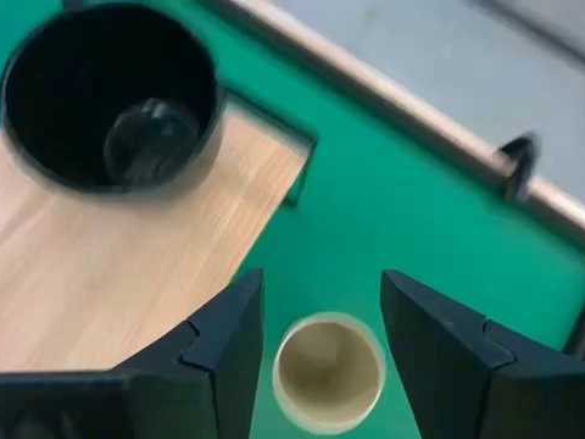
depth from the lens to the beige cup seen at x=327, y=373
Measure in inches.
14.6
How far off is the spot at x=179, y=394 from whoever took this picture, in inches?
1.7
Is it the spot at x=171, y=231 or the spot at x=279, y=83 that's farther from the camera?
spot at x=279, y=83
